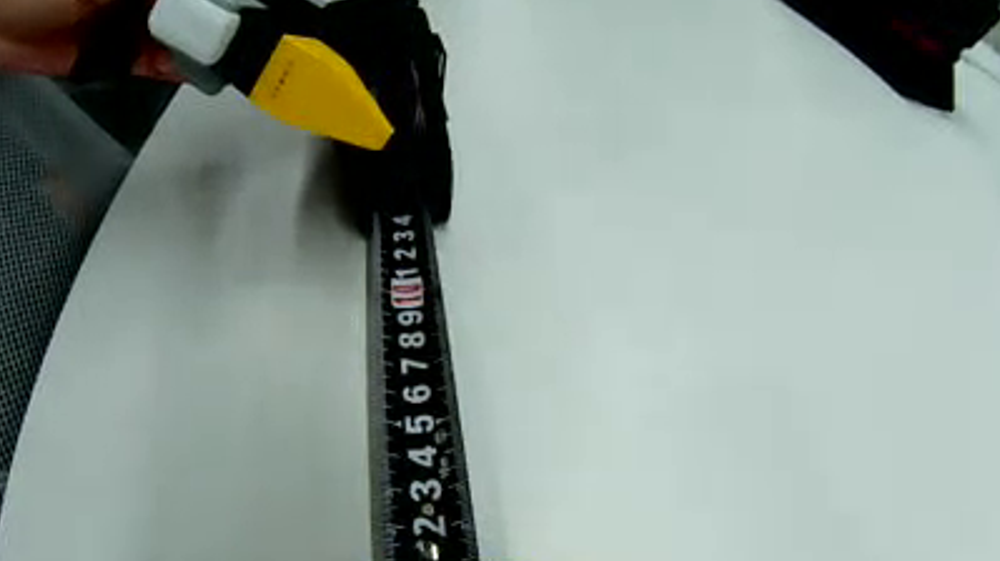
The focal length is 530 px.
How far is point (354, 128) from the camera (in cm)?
17.0
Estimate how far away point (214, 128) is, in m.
0.30
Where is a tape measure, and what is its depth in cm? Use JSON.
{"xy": [427, 557], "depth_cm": 11.6}
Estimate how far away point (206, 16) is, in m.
0.15
